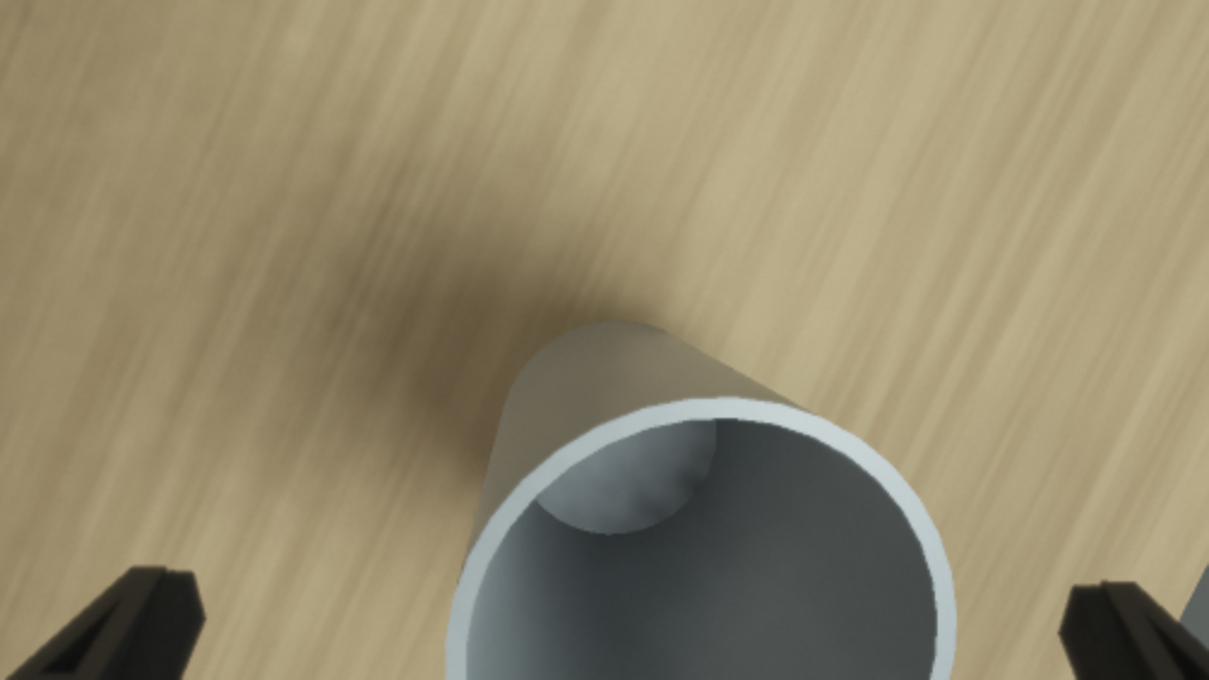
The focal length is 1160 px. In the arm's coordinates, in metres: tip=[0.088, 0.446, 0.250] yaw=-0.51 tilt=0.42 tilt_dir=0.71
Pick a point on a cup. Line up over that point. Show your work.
Cup: pixel (688, 532)
Going straight down, the gripper lands at: (517, 250)
Error right in the picture ≈ 0.037 m
Error up in the picture ≈ -0.064 m
Picture right, in the arm's axes = (cos(yaw), sin(yaw)) = (cos(-0.51), sin(-0.51)) = (0.873, -0.488)
Picture up, in the arm's axes = (-sin(yaw), cos(yaw)) = (0.488, 0.873)
Move = error right × picture right + error up × picture up = 0.037 × (0.873, -0.488) + (-0.064) × (0.488, 0.873) = (0.001, -0.074) m
New position = tip + move = (0.088, 0.446) + (0.001, -0.074) = (0.089, 0.372) m
Distance to move = √(0.001² + (-0.074)²) = 0.074 m
Lined up before the move (within 0.02 m)? 0.074 ≥ 0.02, so no
